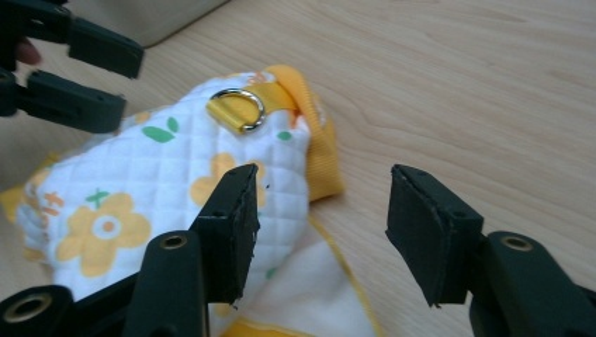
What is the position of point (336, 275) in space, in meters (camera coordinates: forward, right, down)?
(0.143, 0.018, 0.051)

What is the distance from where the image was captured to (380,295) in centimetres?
14.0

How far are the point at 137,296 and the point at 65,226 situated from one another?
0.084 meters

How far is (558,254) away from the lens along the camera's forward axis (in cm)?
13.9

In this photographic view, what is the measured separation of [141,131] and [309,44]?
185 mm

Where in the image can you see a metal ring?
(238,108)

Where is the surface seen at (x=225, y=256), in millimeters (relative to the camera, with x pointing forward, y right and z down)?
(71, -17, 21)

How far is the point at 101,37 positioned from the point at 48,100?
2.36 inches

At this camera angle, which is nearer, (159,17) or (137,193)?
(137,193)

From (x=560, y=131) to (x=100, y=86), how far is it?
35.5 centimetres

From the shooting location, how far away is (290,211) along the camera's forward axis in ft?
0.425

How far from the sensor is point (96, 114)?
155 mm

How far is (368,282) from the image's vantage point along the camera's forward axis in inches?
5.68

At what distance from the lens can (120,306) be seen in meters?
0.062

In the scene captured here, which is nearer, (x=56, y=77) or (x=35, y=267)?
(x=56, y=77)

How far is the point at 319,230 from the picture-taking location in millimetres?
160

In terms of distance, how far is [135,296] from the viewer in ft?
0.171

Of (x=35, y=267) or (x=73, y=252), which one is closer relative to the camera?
(x=73, y=252)
